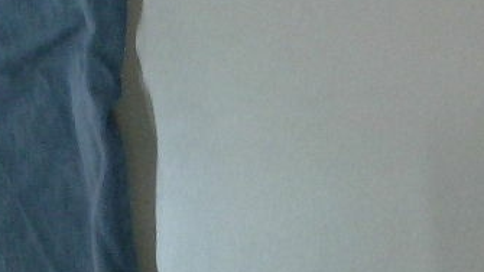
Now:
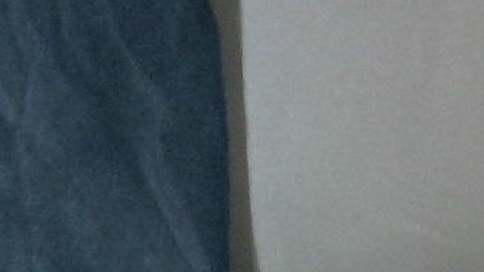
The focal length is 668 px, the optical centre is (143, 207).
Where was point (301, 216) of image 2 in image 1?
out of view
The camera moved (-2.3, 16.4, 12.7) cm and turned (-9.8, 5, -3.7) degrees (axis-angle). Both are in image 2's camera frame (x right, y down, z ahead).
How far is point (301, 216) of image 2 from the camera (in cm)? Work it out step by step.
Same point in image 1: out of view, so can't triangulate
Depth by eye ≈ 15.2 cm
